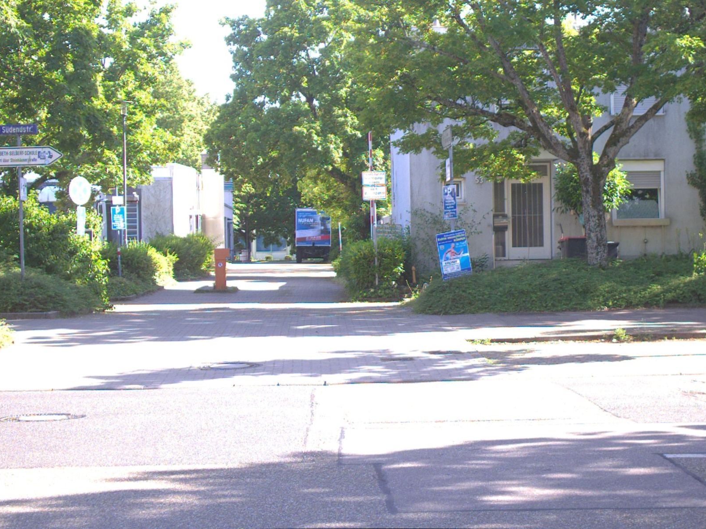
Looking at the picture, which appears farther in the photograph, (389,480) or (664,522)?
(389,480)

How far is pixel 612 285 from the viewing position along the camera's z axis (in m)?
26.6

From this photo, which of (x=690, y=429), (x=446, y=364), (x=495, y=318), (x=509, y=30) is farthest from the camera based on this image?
(x=509, y=30)

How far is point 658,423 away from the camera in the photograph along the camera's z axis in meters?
12.0

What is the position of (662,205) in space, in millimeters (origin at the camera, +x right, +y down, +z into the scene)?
(7722, -1466, 37673)

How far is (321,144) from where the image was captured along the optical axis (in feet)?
184

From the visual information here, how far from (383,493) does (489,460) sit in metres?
1.41

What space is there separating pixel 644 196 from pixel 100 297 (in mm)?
17344

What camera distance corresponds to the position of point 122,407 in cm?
1406

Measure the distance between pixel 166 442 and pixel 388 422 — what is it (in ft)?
6.89

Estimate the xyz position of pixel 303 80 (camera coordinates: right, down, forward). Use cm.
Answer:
(-191, -707, 5828)

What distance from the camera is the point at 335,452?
10.6 m

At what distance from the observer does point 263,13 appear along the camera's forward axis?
2430 inches

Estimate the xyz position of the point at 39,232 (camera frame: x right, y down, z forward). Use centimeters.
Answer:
(-612, -62, 2959)

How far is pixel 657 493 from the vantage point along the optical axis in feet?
28.9

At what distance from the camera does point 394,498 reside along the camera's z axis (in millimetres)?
8743

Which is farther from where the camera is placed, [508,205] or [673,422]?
[508,205]

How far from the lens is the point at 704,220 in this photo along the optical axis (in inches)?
1474

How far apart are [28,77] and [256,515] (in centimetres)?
2177

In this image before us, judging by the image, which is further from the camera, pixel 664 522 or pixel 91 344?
pixel 91 344

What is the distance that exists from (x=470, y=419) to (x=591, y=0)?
16.3m

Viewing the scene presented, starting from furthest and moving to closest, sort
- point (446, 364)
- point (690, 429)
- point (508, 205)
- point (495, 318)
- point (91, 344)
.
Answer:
point (508, 205)
point (495, 318)
point (91, 344)
point (446, 364)
point (690, 429)

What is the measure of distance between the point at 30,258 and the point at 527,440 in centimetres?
2080
